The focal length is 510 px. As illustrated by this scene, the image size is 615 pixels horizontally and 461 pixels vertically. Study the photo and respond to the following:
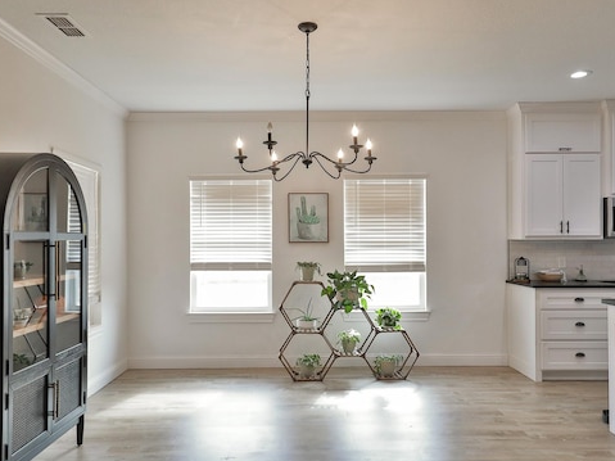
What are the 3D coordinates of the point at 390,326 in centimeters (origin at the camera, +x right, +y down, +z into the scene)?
(84, 97, 512)

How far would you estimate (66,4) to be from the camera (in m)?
2.98

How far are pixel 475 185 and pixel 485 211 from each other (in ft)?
0.99

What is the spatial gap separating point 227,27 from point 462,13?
4.78 ft

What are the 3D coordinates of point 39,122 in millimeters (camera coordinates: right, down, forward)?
(-1948, -785, 3814)

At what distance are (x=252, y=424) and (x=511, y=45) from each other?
3.31 m

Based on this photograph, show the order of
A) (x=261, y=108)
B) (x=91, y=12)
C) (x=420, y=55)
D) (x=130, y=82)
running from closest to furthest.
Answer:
(x=91, y=12)
(x=420, y=55)
(x=130, y=82)
(x=261, y=108)

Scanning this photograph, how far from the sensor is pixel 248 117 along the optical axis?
5.52m

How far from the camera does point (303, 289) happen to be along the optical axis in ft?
18.1

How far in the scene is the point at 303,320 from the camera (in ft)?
17.0

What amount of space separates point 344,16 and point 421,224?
114 inches

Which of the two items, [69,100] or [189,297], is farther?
[189,297]

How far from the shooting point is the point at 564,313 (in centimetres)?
482

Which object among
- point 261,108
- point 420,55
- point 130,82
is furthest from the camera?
point 261,108

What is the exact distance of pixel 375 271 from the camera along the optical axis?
18.0 feet

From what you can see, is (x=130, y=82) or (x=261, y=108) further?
(x=261, y=108)

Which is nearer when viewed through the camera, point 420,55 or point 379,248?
point 420,55

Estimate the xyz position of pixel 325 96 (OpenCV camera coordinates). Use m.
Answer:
(0.18, -1.28, 4.88)

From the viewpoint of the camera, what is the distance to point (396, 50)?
3.65 metres

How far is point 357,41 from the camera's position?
348cm

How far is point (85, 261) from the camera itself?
3522mm

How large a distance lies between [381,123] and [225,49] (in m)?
2.32

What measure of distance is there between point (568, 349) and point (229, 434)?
130 inches
